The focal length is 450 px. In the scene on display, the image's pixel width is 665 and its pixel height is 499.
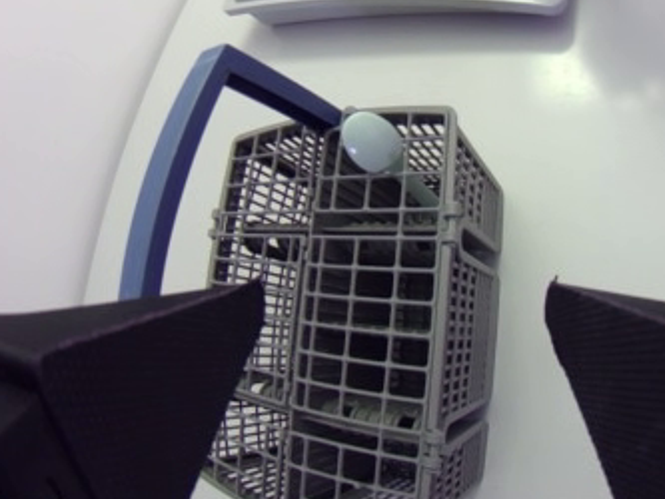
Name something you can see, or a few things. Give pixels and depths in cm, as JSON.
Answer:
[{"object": "blue handle", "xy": [194, 132], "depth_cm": 15.8}]

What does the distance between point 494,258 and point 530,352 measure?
6.8 cm

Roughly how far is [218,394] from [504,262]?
24.4 centimetres

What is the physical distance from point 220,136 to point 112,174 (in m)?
0.239

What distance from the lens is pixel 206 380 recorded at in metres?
0.085

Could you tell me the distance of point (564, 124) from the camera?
279 millimetres

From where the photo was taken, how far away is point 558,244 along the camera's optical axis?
0.887 feet

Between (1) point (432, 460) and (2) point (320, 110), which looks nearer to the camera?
(1) point (432, 460)

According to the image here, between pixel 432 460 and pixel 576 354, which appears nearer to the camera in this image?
pixel 576 354

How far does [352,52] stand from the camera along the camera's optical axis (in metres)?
0.398

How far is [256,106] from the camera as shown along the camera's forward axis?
0.454 m

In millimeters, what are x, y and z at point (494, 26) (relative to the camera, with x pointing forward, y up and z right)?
(322, 182, 130)

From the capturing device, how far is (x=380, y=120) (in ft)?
0.637

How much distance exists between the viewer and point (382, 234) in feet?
0.686

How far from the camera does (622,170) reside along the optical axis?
252mm

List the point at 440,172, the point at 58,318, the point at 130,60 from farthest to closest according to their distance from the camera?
1. the point at 130,60
2. the point at 440,172
3. the point at 58,318

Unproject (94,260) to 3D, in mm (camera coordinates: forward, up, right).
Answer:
(583, -27, -338)

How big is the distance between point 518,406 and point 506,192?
0.148 meters
